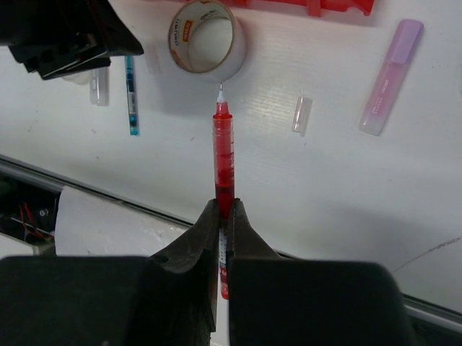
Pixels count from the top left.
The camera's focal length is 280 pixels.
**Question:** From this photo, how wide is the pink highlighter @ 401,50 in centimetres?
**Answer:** Around 2.4 cm

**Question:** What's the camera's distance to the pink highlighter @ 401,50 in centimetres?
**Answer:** Around 28.5 cm

